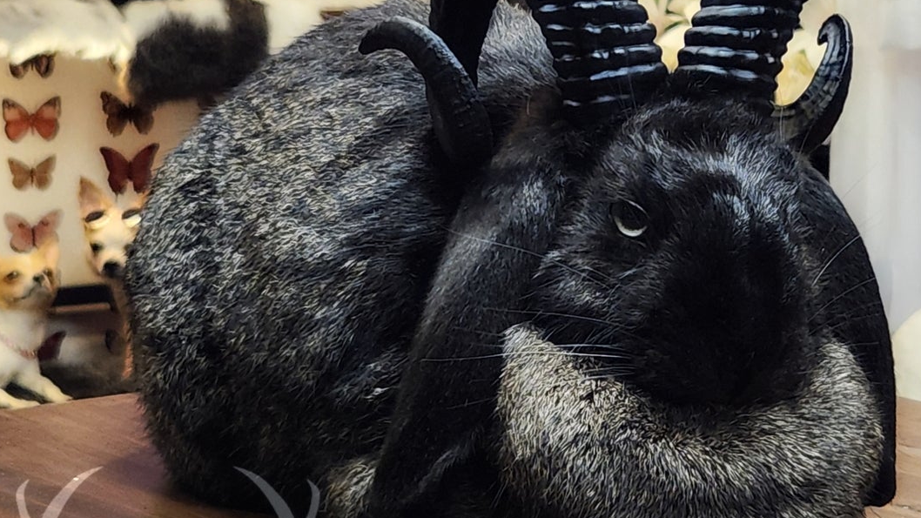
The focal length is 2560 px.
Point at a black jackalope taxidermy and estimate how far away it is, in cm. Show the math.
Position in the image: (528, 285)
Endpoints: (145, 211), (887, 355)
Span in pixels = √((887 - 145)² + (355 - 211)²) = 756 px
Physical span ≈ 38.7 cm
Depth = focal length × physical span / span in pixels = 2560 × 38.7 / 756 = 131.0 cm
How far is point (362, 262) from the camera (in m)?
1.349
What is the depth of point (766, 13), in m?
1.315
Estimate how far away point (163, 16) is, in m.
2.247
